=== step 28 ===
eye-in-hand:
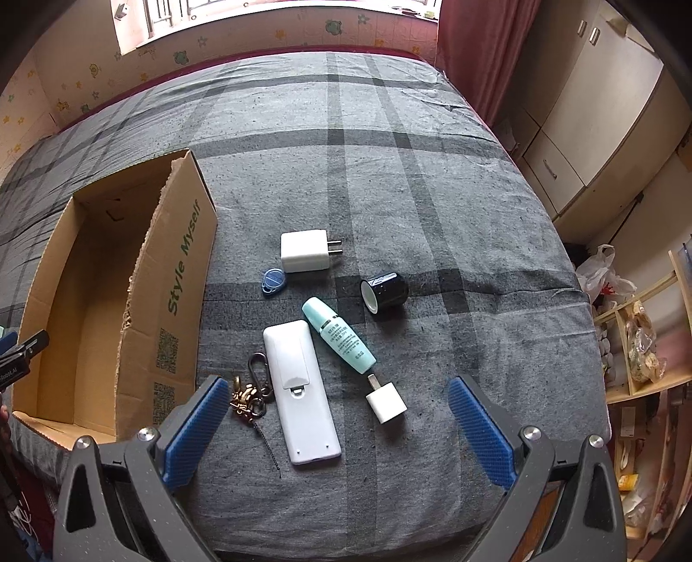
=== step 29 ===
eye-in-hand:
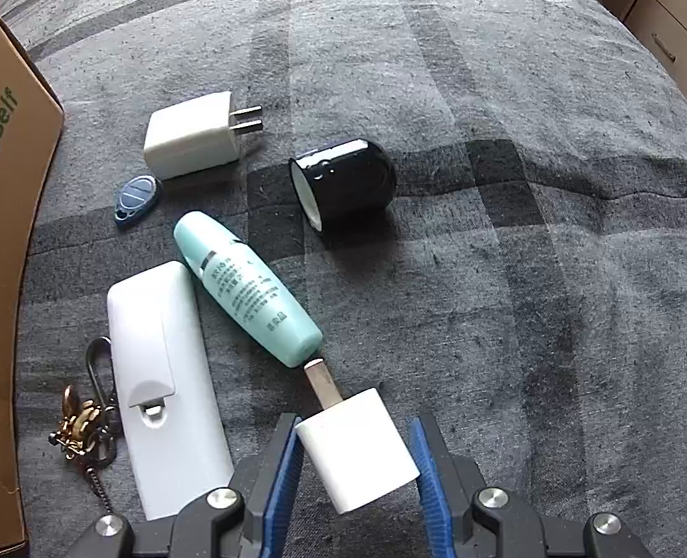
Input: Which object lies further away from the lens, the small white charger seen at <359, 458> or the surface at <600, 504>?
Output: The surface at <600, 504>.
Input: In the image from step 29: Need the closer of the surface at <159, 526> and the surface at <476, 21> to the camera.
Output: The surface at <159, 526>.
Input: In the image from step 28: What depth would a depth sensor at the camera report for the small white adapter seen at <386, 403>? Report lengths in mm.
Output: 217 millimeters.
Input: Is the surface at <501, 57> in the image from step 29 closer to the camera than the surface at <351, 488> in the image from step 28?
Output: No.
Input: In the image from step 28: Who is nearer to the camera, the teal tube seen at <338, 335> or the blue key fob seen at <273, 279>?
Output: The teal tube.
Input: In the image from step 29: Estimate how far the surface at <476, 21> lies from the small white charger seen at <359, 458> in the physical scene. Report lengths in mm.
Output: 323 millimeters.
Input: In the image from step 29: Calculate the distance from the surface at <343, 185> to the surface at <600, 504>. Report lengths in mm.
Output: 182 millimeters.
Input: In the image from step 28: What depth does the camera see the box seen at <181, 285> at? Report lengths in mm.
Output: 217 millimeters.
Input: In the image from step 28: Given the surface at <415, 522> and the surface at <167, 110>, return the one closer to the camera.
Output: The surface at <415, 522>.
